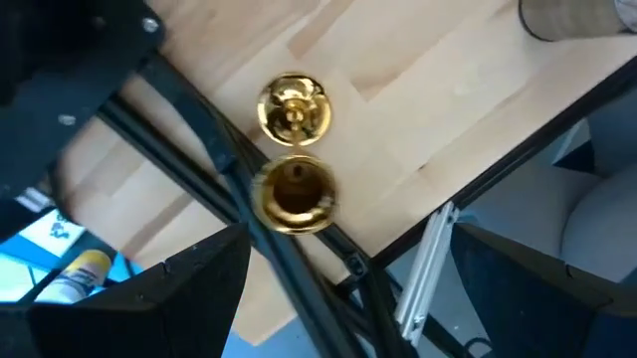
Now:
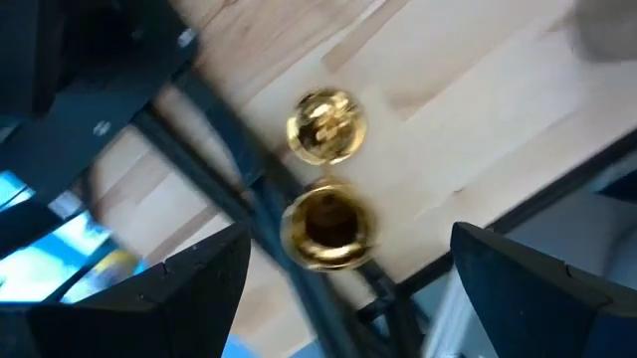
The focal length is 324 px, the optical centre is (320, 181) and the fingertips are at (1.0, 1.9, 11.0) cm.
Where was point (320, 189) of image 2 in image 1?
[288, 159]
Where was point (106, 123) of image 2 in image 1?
[73, 113]
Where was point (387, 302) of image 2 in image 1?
[360, 275]
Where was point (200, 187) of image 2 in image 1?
[173, 174]
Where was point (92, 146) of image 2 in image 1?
[58, 137]
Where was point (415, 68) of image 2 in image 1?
[377, 51]
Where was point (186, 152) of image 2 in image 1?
[157, 140]
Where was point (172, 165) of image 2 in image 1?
[144, 154]
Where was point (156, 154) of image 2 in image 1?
[126, 144]
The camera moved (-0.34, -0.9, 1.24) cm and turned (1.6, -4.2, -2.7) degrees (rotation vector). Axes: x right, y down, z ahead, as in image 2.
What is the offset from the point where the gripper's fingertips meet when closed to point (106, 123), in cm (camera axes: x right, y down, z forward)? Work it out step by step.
Same point in image 1: (73, 113)
Lens distortion: small
With the camera's turn undone = (73, 113) rotated by (-1.6, 4.2, 2.7) degrees = (113, 115)
Shift in y = 115 - 123 = -8 px, too small to triangulate
Depth ~ 26.5 cm
Right of the camera ~ -17.7 cm
Down from the camera ~ -4.8 cm
From the fingertips = (right, down, depth) - fingertips = (-17.7, -4.8, 26.5) - (1.0, 1.9, 11.0) = (-18.7, -6.7, 15.5) cm
Would the fingertips close on that exact spot? no
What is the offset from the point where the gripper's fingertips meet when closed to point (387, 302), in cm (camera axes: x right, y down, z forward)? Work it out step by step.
Same point in image 1: (360, 275)
Lens distortion: small, but there's too little parallax to triangulate reliably
Depth ~ 31.2 cm
Right of the camera = (x - centre x) * depth / focal length = (387 - 320) * 31.2 / 324 = 6.5 cm
Down from the camera = (y - centre y) * depth / focal length = (302 - 181) * 31.2 / 324 = 11.7 cm
From the fingertips = (right, down, depth) - fingertips = (6.5, 11.7, 31.2) - (1.0, 1.9, 11.0) = (5.5, 9.8, 20.2) cm
Would the fingertips close on that exact spot? no
